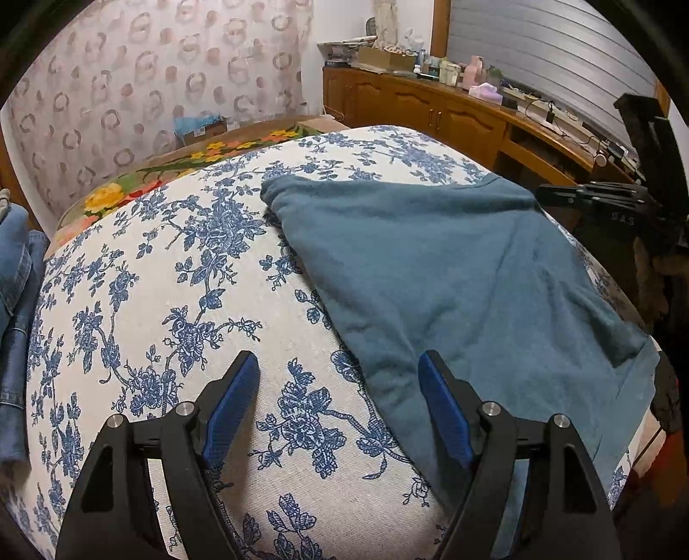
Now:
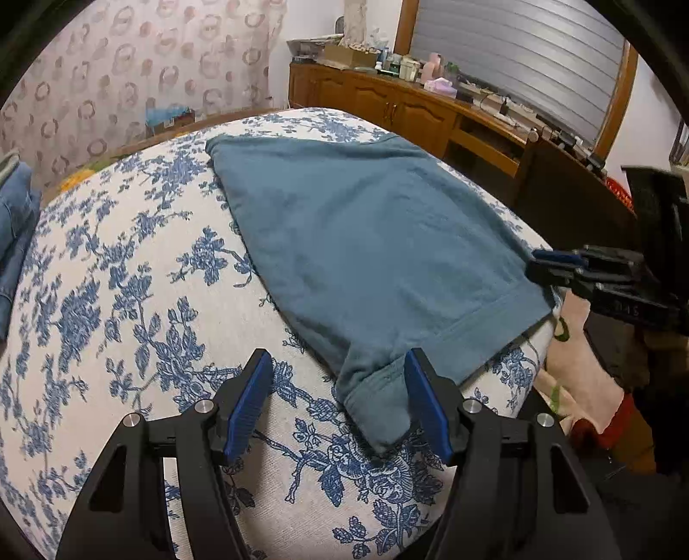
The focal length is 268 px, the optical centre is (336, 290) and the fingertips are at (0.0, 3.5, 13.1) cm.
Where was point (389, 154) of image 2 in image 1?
[504, 207]
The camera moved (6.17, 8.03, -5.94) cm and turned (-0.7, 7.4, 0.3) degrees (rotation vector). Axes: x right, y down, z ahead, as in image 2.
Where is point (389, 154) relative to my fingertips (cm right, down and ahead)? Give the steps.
In image 1: (504, 207)
Lens distortion: too large to triangulate
Depth by eye ≈ 27.3 cm
Right of the camera ≈ 6.1 cm
Down from the camera ≈ -15.6 cm
Offset = (right, down, depth) - fingertips = (6.1, -15.6, 27.3) - (0.0, 3.5, 13.1) = (6.1, -19.1, 14.2) cm
If I closed now, would that point be between the fingertips? no
